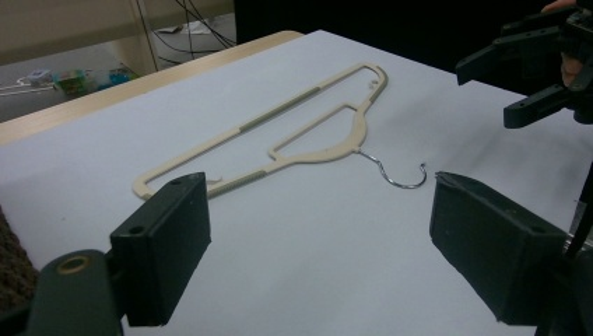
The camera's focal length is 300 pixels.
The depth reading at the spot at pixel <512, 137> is 37 centimeters.
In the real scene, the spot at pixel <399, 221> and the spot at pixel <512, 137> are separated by 22 centimeters, point to point.
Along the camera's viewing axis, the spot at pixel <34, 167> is 32 centimeters out.
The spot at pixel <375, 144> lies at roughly 36 centimeters from the camera.
